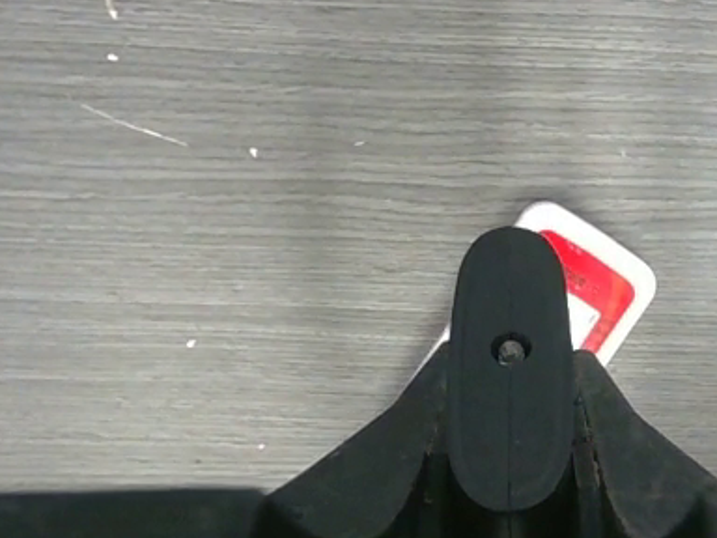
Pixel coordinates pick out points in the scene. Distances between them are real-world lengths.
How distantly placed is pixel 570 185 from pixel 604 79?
1.53 inches

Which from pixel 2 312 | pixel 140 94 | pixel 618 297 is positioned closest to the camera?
pixel 618 297

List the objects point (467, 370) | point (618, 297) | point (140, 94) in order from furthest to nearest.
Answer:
point (140, 94) > point (618, 297) > point (467, 370)

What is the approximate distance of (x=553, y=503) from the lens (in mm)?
81

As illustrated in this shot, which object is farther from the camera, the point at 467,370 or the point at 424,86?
the point at 424,86

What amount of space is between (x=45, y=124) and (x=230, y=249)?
0.07m

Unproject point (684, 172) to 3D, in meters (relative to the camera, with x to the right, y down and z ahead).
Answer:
(0.115, -0.034, 0.271)

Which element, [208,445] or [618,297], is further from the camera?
[208,445]

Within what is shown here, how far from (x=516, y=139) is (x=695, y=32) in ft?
0.24

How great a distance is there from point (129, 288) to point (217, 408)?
53mm

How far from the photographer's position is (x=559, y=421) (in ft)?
0.28

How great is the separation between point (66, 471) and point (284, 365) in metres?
0.09

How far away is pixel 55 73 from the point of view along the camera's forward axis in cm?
29.9

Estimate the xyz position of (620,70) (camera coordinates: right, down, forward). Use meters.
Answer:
(0.091, -0.069, 0.269)

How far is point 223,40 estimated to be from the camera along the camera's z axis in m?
0.29

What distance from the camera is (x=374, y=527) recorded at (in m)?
0.07

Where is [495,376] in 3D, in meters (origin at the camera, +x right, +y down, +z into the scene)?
(0.016, 0.012, 0.091)

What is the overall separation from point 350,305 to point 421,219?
1.59 inches

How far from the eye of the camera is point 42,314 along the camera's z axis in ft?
1.03

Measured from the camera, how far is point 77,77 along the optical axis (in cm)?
29.8

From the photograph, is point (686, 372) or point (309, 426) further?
point (309, 426)

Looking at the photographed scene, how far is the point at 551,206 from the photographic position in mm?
267

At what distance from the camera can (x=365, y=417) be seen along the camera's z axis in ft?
1.00
